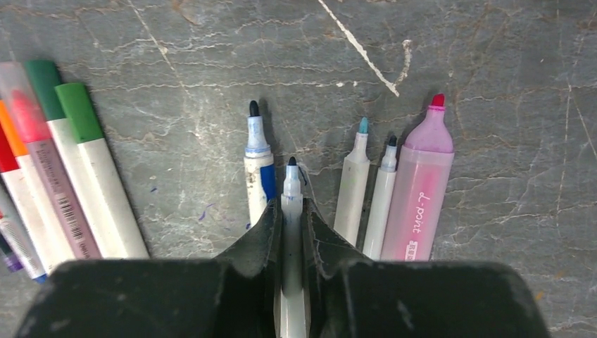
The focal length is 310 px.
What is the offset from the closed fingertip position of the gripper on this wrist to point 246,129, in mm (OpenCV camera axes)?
(-25, -38, 8)

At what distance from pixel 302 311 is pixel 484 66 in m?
0.133

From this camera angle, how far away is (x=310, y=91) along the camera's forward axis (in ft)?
0.486

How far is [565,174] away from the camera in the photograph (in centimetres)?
14.5

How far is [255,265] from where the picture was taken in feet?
0.235

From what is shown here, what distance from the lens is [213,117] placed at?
0.157m

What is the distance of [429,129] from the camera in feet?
0.448

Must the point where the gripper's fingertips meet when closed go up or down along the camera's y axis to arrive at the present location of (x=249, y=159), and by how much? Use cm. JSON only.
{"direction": "up", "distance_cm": 2.2}

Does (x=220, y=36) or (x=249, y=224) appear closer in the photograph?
(x=220, y=36)

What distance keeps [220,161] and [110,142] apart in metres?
0.063

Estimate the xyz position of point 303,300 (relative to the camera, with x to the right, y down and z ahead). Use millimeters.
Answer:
(2, 52, 121)

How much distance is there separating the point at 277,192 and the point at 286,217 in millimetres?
35

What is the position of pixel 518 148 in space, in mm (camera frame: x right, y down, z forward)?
(106, -10, 144)

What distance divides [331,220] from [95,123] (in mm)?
138

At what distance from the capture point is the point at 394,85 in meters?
0.143

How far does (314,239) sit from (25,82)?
0.540 ft

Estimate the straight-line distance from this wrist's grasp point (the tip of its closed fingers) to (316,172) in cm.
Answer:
2.2

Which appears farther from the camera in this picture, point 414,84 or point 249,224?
point 249,224

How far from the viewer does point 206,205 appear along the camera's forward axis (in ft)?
0.564

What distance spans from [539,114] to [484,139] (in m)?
0.025

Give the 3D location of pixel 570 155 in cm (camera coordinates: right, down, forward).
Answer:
(12.9, -0.7, 14.3)

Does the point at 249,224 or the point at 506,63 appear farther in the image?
the point at 249,224

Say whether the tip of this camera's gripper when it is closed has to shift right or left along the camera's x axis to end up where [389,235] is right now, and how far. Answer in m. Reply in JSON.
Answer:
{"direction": "right", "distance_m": 0.049}

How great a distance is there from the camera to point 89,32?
15.3cm

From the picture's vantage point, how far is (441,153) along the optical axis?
0.448 feet
